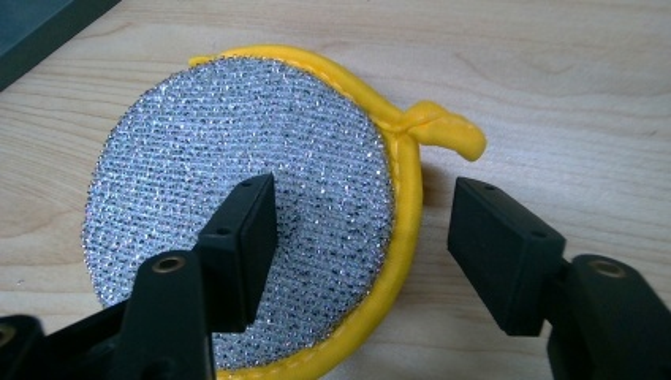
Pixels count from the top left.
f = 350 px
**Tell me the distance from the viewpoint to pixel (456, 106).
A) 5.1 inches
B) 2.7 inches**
A

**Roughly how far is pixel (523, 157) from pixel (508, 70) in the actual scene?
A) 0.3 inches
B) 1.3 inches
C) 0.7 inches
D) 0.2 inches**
B

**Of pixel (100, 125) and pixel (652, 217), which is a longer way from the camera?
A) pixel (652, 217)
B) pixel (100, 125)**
B

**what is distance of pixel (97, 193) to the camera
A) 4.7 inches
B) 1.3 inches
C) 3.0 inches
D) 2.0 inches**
A

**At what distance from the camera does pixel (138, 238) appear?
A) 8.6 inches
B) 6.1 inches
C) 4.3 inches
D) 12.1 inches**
C

